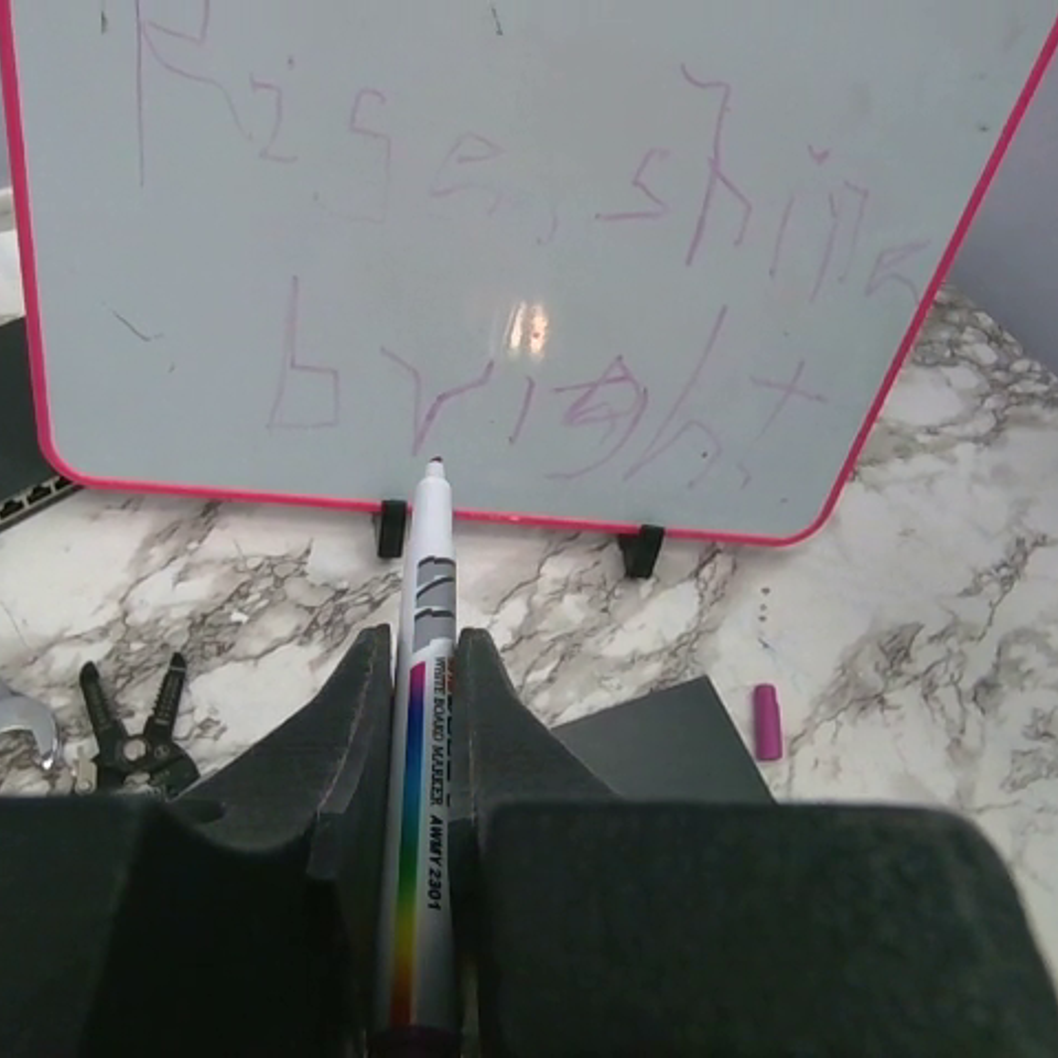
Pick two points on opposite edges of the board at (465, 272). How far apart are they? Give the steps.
Actual size ~ 42.0 cm
Endpoints: (25, 272), (944, 272)
Size in pixels = 944 - 25 = 919 px
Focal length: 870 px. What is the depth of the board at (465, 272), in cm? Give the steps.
Distance from the camera = focal length * actual size / size in pixels = 870 * 42.0 / 919 = 39.8 cm
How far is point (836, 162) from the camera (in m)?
0.377
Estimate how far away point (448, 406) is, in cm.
42.4
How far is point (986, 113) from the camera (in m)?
0.372
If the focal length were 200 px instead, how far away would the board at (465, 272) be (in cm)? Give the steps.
Distance from the camera = focal length * actual size / size in pixels = 200 * 42.0 / 919 = 9.1 cm
